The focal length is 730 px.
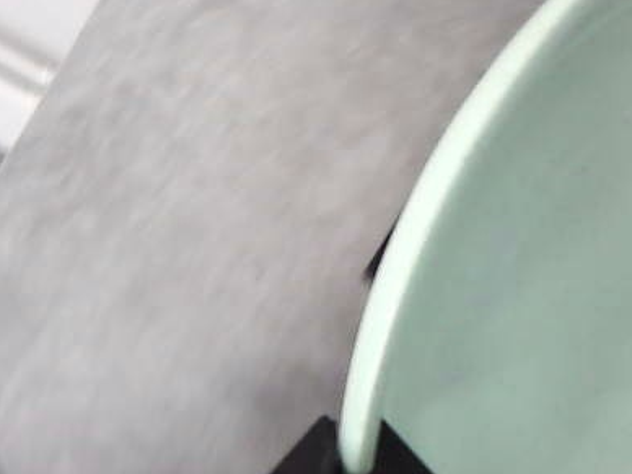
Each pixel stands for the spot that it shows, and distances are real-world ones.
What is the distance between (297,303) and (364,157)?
10.2cm

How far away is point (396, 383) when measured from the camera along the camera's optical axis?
0.13 meters

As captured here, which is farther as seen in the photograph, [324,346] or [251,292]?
[251,292]

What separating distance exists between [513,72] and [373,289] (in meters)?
0.04

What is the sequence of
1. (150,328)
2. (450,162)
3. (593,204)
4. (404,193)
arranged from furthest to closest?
(150,328) > (404,193) > (593,204) > (450,162)

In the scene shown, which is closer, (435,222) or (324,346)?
(435,222)

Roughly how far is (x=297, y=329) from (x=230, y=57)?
0.743ft

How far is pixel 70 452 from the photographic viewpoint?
0.54 m

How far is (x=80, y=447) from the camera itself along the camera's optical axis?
538 mm

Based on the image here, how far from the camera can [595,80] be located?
132 mm

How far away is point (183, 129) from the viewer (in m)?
0.57

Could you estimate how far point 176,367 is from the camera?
1.665 ft

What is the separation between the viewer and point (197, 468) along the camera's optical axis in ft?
1.55

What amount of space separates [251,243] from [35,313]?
0.23 metres

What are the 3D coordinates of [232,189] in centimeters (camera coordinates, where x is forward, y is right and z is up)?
(52.5, -5.9, 3.3)

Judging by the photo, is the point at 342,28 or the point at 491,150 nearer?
the point at 491,150

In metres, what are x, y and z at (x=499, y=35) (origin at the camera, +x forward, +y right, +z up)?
(0.434, 0.108, 0.119)

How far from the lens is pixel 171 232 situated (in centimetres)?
54.8

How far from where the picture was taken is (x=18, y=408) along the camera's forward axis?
1.931 feet

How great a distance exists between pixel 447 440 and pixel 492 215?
45mm

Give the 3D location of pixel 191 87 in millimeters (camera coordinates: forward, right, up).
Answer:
(580, -96, 116)

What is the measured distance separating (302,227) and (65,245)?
23.9 centimetres

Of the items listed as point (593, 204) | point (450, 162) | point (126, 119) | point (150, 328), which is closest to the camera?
point (450, 162)
